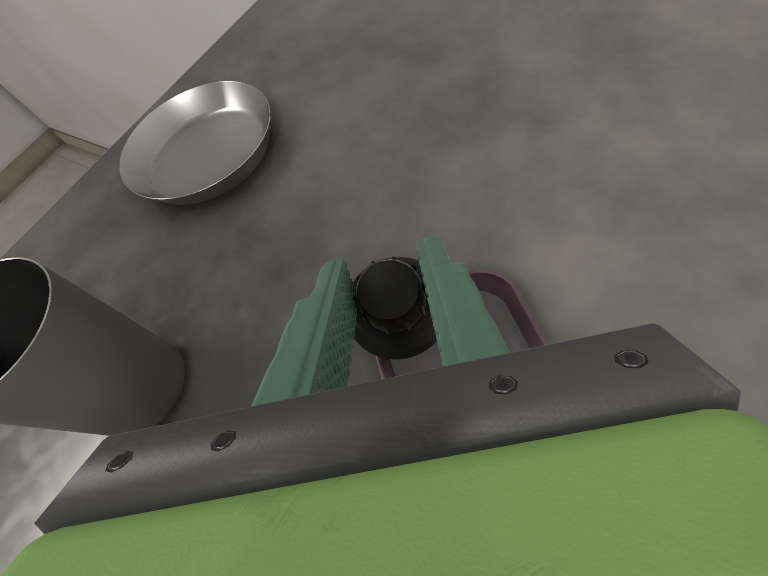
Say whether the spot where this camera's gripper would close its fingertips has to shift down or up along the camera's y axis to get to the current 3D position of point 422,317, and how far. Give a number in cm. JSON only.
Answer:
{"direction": "down", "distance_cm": 2.1}

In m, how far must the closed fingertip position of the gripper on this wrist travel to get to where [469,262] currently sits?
0.086

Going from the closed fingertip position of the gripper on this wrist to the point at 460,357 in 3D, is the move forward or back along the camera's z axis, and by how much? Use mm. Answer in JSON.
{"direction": "back", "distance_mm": 92}

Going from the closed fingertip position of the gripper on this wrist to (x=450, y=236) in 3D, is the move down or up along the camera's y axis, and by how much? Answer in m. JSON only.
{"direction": "up", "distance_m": 0.027}

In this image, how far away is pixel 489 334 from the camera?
0.325 feet

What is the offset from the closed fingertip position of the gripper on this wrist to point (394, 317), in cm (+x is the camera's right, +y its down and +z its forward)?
(0.4, 2.0, -1.5)

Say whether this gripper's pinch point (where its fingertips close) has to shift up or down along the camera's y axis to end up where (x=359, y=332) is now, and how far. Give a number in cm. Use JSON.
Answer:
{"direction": "down", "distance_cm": 2.9}

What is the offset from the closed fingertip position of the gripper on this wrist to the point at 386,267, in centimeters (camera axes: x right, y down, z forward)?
(0.0, -0.2, -0.7)

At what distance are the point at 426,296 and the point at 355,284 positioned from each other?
3.8 cm

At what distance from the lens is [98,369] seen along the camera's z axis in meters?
0.191

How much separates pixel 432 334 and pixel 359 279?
0.144 feet

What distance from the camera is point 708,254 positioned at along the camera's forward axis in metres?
0.225

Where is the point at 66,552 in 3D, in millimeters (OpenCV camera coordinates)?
(-46, 38, 58)

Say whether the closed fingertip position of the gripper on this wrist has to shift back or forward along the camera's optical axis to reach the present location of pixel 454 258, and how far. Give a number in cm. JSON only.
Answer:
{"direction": "forward", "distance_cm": 7.0}

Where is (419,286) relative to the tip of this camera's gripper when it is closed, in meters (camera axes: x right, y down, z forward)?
(0.014, 0.007, -0.012)

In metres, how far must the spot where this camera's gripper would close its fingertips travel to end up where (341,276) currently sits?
0.027

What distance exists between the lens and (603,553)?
0.041 metres

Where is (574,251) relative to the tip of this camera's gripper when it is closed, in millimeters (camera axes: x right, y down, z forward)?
(114, -15, 56)

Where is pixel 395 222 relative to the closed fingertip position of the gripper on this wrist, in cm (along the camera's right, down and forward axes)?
(0.7, -3.8, 9.3)

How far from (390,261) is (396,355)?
1.80 inches
